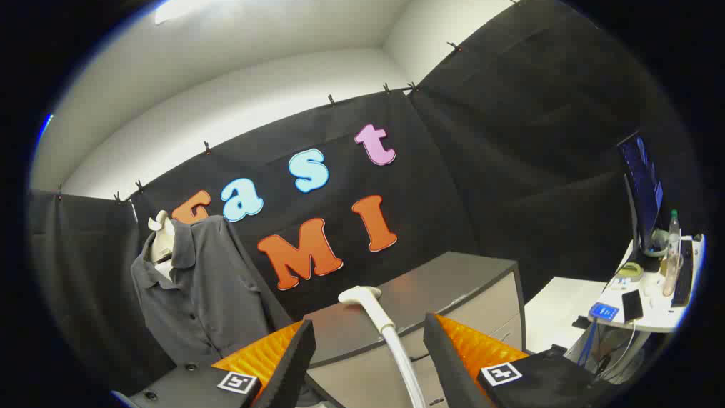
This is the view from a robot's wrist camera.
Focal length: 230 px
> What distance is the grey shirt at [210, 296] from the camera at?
Somewhere near 44.4 cm.
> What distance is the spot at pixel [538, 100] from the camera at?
Somewhere near 70.9 cm.
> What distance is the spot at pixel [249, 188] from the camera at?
Somewhere near 117.6 cm.
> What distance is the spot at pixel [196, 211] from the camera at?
Somewhere near 106.8 cm.
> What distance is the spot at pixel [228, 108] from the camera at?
Somewhere near 150.8 cm.
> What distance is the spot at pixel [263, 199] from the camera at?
Somewhere near 118.3 cm.
